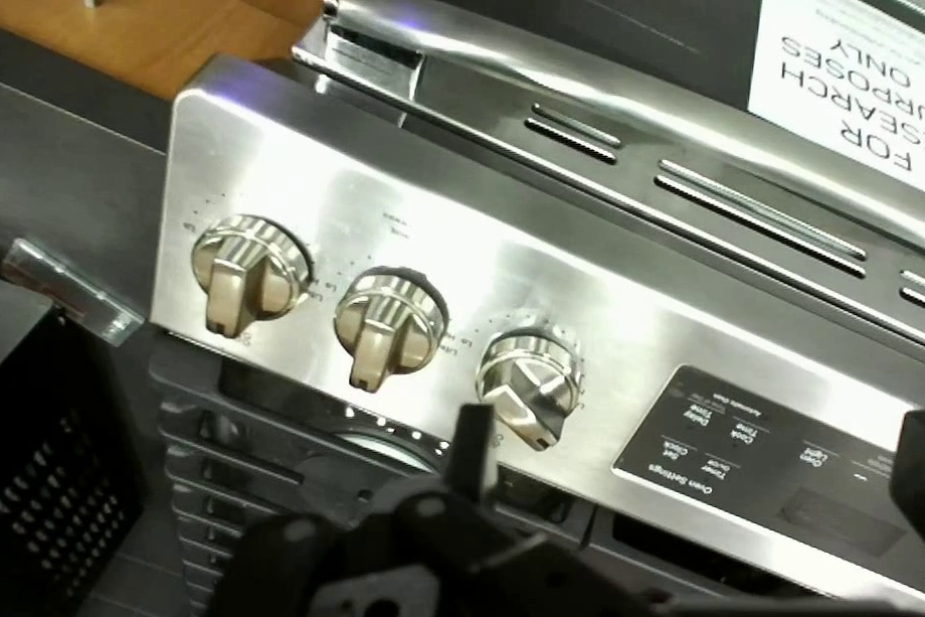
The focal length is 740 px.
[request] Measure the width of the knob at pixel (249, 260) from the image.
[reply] About 1.8 inches, judging by the image.
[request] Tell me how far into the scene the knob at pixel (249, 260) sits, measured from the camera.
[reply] It's roughly 12.6 inches from the lens.
